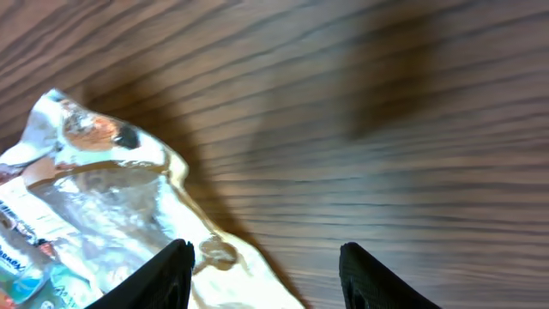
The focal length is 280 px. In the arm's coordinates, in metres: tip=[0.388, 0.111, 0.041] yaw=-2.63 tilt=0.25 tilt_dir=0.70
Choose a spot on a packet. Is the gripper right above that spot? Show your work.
Packet: pixel (92, 172)
Where the gripper would land: (297, 180)
Offset right in the image ≈ -0.097 m
Offset up in the image ≈ 0.004 m
Image right, in the arm's axes = (cos(yaw), sin(yaw)) = (cos(-2.63), sin(-2.63)) = (-0.872, -0.490)
Image up, in the arm's axes = (-sin(yaw), cos(yaw)) = (0.490, -0.872)
Move = offset right × image right + offset up × image up = -0.097 × (-0.872, -0.490) + 0.004 × (0.490, -0.872) = (0.087, 0.044) m
Target = tip + move = (0.388, 0.111) + (0.087, 0.044) = (0.475, 0.155) m
Length of the move = √(0.087² + 0.044²) = 0.097 m
Lined up (within 0.02 m)? 0.097 ≥ 0.02, so no
